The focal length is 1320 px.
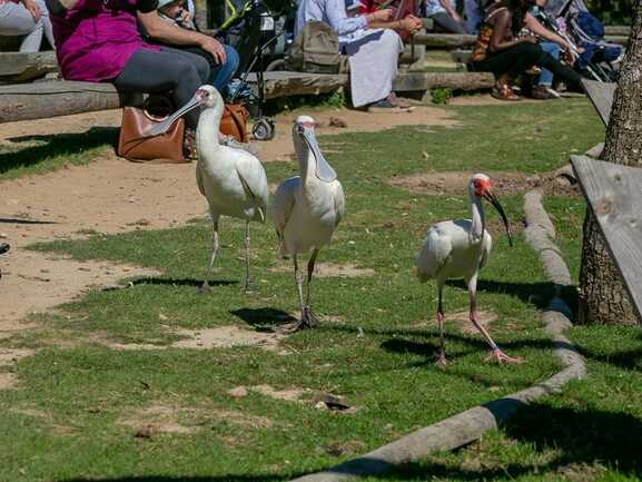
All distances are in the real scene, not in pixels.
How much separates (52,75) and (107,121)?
1.00 metres

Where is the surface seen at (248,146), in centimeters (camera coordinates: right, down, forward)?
(-70, -91, 1274)

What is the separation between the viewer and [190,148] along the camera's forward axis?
1299cm

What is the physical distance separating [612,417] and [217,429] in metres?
1.67

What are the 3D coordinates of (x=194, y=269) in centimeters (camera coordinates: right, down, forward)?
(-84, 19, 873)

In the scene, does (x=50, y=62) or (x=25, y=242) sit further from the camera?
(x=50, y=62)

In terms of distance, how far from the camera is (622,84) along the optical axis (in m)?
7.27

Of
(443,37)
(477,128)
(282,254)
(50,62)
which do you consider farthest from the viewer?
(443,37)

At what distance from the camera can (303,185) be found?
734 centimetres

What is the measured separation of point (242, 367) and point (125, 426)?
113cm

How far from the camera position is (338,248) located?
9.62 metres

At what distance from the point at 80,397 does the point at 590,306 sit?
121 inches

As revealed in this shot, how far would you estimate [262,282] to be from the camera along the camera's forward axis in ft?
28.1

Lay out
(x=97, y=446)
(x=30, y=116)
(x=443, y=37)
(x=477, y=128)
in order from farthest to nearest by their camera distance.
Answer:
(x=443, y=37) → (x=477, y=128) → (x=30, y=116) → (x=97, y=446)

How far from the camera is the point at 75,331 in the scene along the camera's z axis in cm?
693

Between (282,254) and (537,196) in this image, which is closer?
(282,254)

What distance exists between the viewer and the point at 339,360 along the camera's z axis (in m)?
6.69

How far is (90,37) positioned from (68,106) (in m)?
0.71

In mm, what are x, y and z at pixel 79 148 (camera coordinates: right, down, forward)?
(-2325, -889, 12696)

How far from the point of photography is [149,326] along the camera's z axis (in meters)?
7.18

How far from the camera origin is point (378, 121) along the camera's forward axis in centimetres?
1684

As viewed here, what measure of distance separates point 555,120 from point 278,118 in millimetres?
3888

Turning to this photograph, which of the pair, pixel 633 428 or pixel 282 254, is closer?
pixel 633 428
